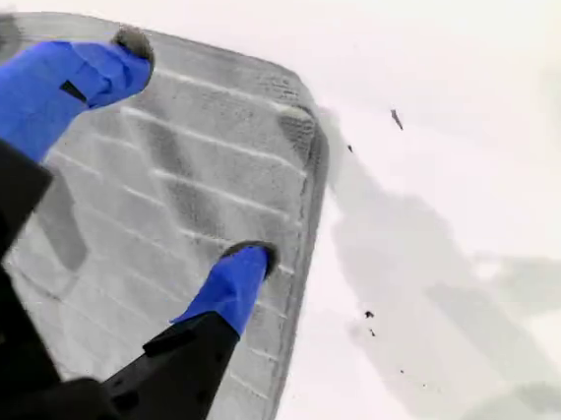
Distance of the towel at pixel x=175, y=217 relative to the spot at pixel x=559, y=353 in millimetres? A rough figure will do. Digits only.
183
is the spot at pixel x=443, y=211 more distant from the lens than the spot at pixel x=136, y=137
Reply YES or NO.
NO
What's the range from the camera to the towel at pixel x=175, y=217 in millimetres? A rough figure will do. Digits only.
240
What's the as-the-crow-flies distance from the spot at pixel x=78, y=134 to the spot at pixel x=443, y=211 in millimetres? A rough figure will do. Digits only.
213
whether the spot at pixel x=352, y=8 is farther from the viewer than the spot at pixel x=78, y=134
Reply YES or NO.
NO
Give me the depth of the spot at pixel x=559, y=353. In millimetres, please. A rough figure will do. Digits only.
157
Camera distance of the spot at pixel x=479, y=62 in millimetres? A rough figure will do. Digits only.
147
the depth at the spot at pixel x=342, y=408 in millimetres? A rough figure will do. Digits only.
208
